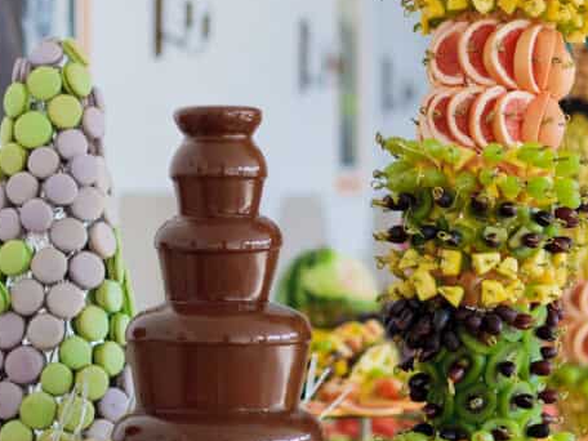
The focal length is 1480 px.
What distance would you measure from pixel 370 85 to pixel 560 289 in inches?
214

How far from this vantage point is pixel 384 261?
6.25ft

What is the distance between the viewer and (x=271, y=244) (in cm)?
164

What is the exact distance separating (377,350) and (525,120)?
52.4 inches

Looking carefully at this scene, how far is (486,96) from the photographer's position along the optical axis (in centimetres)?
195

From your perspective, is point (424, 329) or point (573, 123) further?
point (573, 123)

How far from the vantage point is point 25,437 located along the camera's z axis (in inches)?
83.5

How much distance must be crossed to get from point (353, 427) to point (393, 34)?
21.0 ft

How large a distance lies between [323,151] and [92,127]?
4127 mm

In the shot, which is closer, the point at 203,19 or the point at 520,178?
the point at 520,178

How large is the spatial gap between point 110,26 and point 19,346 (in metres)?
1.94

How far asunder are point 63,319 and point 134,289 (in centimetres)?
198

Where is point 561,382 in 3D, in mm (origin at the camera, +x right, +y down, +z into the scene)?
(537, 324, 2967)

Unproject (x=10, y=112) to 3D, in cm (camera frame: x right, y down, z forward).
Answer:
(-41, -16, 216)

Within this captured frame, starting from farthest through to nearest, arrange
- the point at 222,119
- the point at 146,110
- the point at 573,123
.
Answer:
the point at 146,110, the point at 573,123, the point at 222,119

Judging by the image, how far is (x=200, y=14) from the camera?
186 inches

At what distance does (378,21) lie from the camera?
9.48 m

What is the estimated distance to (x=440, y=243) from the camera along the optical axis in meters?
1.87

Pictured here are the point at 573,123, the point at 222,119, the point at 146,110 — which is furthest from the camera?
the point at 146,110

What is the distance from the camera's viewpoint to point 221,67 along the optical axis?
493 centimetres

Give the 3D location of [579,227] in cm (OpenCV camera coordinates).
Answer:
(38, 1, 193)

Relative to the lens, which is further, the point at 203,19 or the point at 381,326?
the point at 203,19

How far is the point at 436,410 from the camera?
1.92 metres
